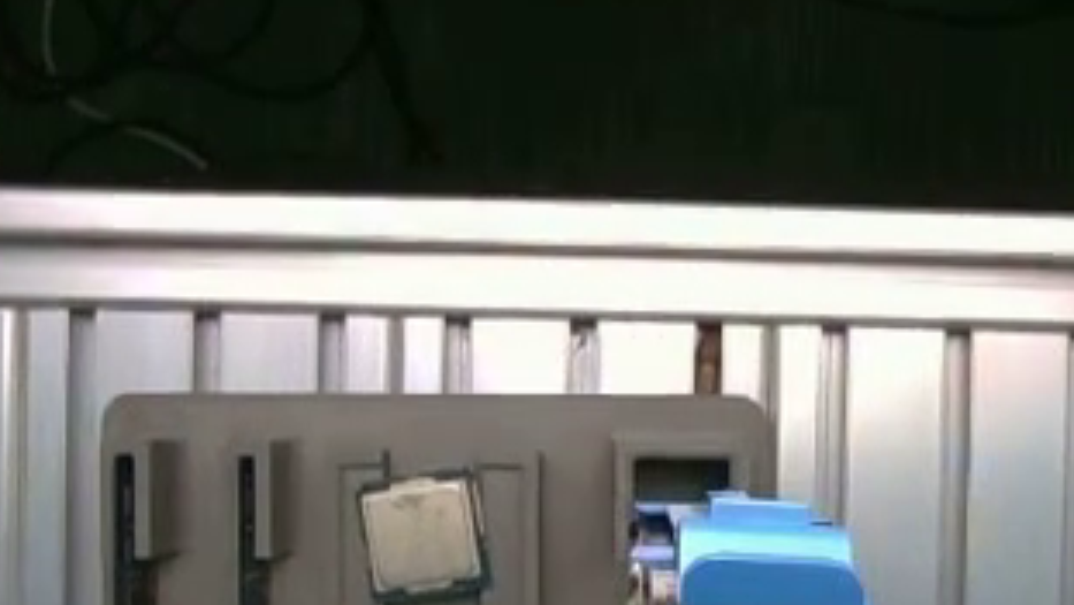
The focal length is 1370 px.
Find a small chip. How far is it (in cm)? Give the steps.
Pixel: (416, 520)
Opposite edges: (417, 477), (429, 598)
Apparent size = sqrt((429 - 417)^2 + (598 - 477)^2) = 122 px
Actual size ≈ 3.7 cm
Distance from the camera = focal length * actual size / apparent size = 1370 * 3.7 / 122 = 41.5 cm
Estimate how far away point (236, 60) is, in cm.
124.3
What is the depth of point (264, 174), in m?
1.247
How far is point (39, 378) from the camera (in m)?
0.431
